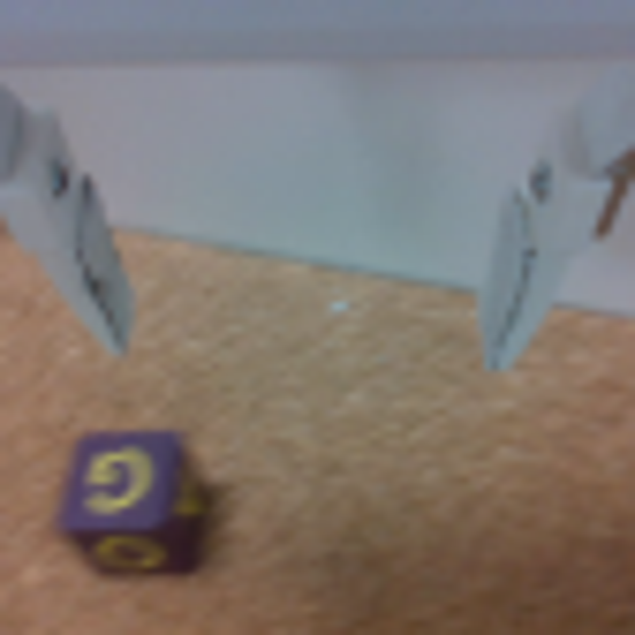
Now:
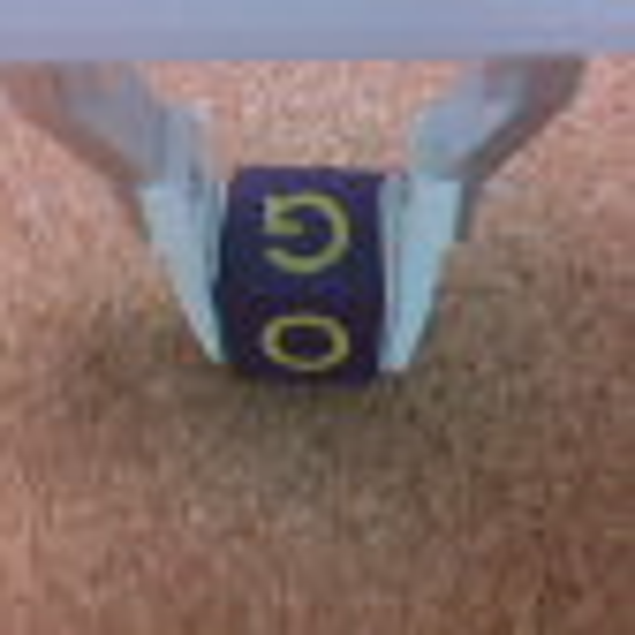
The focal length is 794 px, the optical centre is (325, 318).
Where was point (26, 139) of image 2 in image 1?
out of view
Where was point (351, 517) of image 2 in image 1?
out of view
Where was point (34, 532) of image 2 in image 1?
out of view
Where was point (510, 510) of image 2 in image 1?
out of view
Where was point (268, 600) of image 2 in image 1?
out of view
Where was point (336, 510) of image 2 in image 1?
out of view
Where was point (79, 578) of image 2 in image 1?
out of view
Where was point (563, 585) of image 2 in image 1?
out of view
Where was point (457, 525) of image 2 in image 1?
out of view
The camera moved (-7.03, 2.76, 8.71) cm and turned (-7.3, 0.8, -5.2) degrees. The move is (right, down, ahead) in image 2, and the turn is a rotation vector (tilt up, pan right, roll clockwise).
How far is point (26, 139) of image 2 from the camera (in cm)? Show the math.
Match in image 1: out of view, so can't triangulate
Estimated depth: about 23.5 cm
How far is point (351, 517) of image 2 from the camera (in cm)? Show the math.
Match in image 1: out of view, so can't triangulate
Estimated depth: about 16.8 cm
